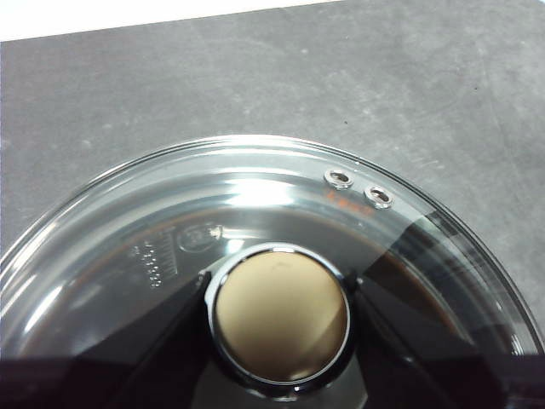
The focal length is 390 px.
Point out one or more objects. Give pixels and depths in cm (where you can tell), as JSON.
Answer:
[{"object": "knob", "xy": [280, 316], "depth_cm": 10.2}, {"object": "glass", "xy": [255, 195]}]

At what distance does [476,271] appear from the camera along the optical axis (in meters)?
0.17

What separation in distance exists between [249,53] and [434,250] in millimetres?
448

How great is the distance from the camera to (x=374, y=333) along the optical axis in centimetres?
9.7

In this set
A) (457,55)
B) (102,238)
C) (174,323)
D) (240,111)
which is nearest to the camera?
(174,323)

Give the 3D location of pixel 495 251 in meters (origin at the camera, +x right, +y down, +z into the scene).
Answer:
(0.210, 0.045, 0.378)

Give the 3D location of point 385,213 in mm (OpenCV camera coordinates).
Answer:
(50, 4, 180)

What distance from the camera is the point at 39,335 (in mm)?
147

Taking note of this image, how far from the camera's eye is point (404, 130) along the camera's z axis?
1.560 ft

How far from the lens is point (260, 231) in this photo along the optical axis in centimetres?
17.4

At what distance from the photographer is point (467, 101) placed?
52.8 cm

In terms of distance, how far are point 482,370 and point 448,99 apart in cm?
53.9

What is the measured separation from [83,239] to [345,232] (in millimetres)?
114

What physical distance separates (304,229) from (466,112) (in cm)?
43.1

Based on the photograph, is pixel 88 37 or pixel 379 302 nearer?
pixel 379 302

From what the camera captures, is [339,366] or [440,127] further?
[440,127]

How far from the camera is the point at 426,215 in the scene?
182mm

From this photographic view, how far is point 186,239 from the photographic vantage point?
0.17 m
